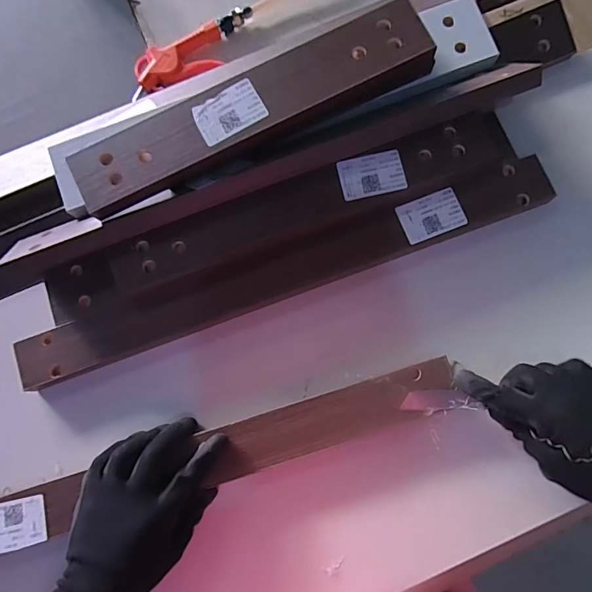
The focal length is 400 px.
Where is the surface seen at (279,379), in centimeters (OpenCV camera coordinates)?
(-1.5, 8.0, 37.8)

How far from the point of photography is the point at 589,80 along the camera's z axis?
42.3cm

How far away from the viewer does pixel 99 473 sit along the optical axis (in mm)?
331

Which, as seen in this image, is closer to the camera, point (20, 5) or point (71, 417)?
point (71, 417)

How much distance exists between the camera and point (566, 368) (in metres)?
0.321

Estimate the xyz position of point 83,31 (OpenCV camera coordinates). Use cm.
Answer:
(-31.9, -39.8, 64.0)

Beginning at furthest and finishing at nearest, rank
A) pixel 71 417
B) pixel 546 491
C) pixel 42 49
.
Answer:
pixel 42 49
pixel 71 417
pixel 546 491

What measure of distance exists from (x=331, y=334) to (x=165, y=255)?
16.9cm

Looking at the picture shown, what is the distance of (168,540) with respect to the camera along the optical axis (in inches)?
12.74

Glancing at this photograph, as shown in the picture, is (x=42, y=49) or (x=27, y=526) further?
(x=42, y=49)

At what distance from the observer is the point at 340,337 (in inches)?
14.51

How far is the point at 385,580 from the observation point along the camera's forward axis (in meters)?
0.337

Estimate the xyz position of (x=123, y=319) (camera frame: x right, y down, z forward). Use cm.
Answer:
(-15.8, 2.2, 37.6)

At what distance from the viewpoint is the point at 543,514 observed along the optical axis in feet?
1.081

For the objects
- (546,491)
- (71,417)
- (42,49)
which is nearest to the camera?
(546,491)

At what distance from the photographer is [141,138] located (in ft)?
1.175

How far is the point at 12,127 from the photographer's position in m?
0.614

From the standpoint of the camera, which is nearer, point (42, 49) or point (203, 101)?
point (203, 101)

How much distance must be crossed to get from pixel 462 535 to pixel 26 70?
0.828 meters

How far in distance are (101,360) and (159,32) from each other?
0.517 m

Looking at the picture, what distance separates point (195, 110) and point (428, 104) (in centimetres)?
21.2

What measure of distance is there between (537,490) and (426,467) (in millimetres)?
97

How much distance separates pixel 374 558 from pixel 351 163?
35.7 cm
